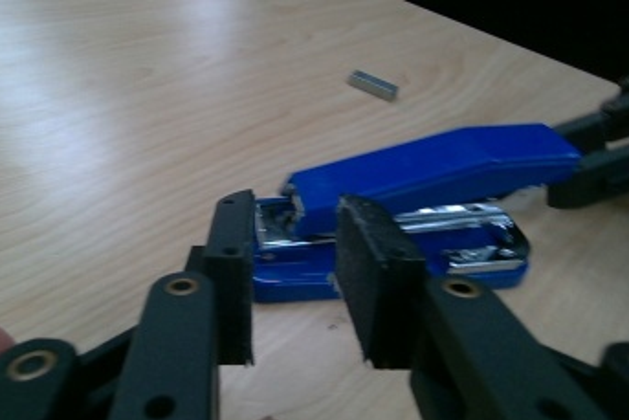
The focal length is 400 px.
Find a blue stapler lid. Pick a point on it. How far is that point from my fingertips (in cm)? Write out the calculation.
Where the fingertips would meet: pixel (292, 227), depth ≈ 11.2 cm
Blue stapler lid: pixel (468, 164), depth ≈ 14.7 cm
Ahead = object depth − fingertip depth = 14.7 − 11.2 = 3.5 cm
Right of the fingertips ≈ 6.9 cm
Down from the fingertips ≈ -2.3 cm
Total distance = √(ahead² + right² + down²) = √(3.5² + 6.9² + (-2.3)²) = 8.1 cm
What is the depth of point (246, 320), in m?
0.081
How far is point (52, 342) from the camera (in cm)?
6.3
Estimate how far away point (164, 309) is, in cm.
6.7
